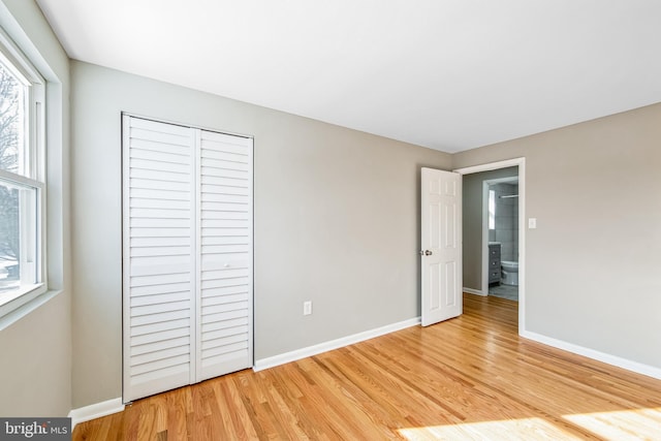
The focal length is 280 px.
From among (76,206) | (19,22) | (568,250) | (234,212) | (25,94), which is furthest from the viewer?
(568,250)

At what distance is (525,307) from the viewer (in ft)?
10.3

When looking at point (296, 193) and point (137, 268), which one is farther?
point (296, 193)

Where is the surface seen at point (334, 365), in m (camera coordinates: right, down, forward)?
(0.03, 1.31, 2.50)

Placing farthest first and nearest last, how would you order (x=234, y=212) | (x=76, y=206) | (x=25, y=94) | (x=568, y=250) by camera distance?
(x=568, y=250) → (x=234, y=212) → (x=76, y=206) → (x=25, y=94)

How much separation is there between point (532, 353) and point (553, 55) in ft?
8.62

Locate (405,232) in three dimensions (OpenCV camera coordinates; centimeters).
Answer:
(93, 15, 342)

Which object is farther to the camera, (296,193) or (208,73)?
(296,193)

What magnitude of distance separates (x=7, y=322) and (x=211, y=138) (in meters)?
1.58

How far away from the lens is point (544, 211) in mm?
3002

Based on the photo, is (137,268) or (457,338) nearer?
(137,268)

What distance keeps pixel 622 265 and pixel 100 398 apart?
14.1ft

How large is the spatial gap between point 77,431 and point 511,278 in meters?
6.60

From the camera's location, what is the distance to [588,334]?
269 centimetres

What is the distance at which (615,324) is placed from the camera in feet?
8.32

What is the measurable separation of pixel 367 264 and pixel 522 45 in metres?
2.23

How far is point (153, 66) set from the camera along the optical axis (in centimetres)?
184

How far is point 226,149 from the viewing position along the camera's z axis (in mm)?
2277

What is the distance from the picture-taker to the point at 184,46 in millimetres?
1641

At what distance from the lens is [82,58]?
173 centimetres

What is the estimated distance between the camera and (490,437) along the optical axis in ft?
5.40

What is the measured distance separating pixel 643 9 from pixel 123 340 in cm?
349

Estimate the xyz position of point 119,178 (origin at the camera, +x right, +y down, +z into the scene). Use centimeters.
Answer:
(-143, -29, 187)
